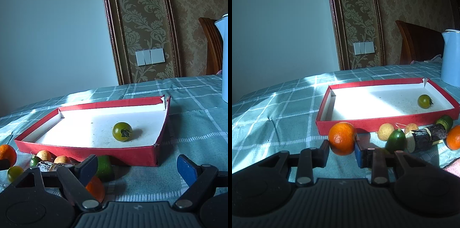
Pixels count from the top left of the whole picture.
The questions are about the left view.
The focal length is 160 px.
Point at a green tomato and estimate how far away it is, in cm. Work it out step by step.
Location: (122, 131)
Edge pixels: (116, 140), (127, 123)
Size in the image = √((127 - 116)² + (140 - 123)²) = 20 px
Actual size ≈ 3.4 cm
Distance from the camera = focal length × actual size / size in the image = 160 × 3.4 / 20 = 27.2 cm
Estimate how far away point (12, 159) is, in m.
0.21
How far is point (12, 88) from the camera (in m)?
0.85
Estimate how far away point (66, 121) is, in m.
0.41
